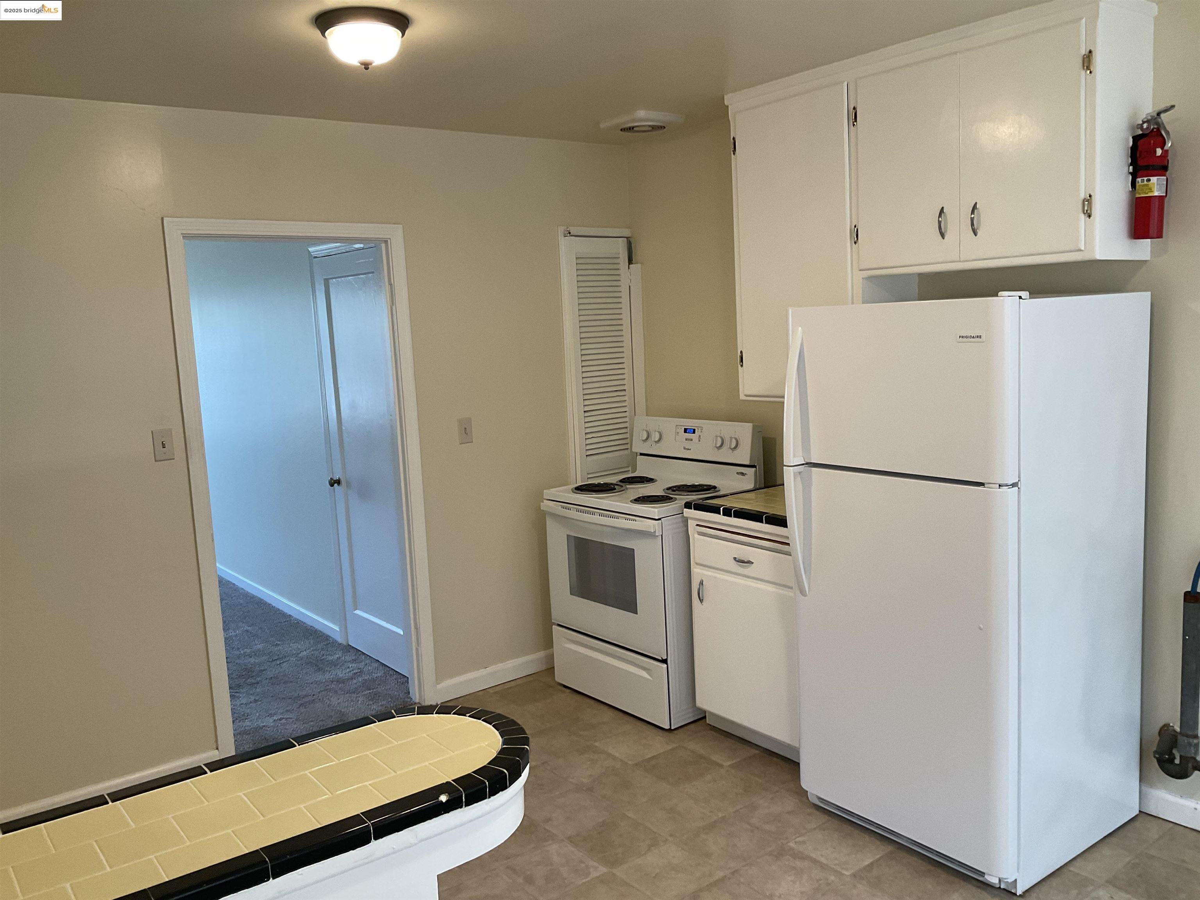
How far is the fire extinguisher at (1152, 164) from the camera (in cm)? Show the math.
Endpoints: (1154, 111), (1143, 239)
Actual size ≈ 37.1 cm
Size in pixels = √((1154 - 1143)² + (239 - 111)²) = 128 px
Focal length ≈ 1000 px
Depth = focal length × actual size / size in pixels = 1000 × 37.1 / 128 = 289.8 cm
